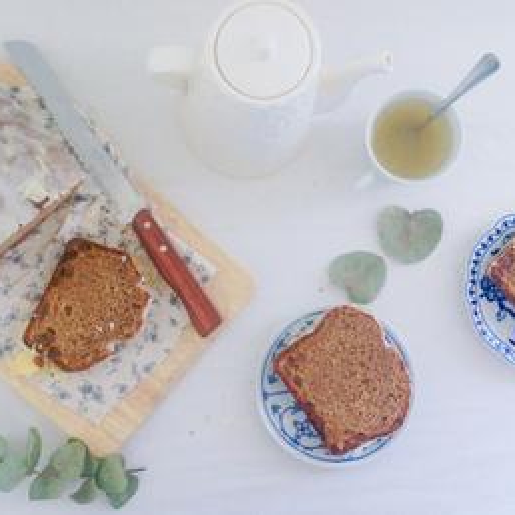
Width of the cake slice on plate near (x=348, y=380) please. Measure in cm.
10.1cm
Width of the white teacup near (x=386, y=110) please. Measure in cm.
8.8cm
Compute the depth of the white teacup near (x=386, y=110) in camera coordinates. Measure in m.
1.438m
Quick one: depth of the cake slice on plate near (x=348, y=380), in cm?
141.7cm
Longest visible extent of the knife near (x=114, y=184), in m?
0.314m
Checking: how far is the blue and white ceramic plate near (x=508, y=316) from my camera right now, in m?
1.462m
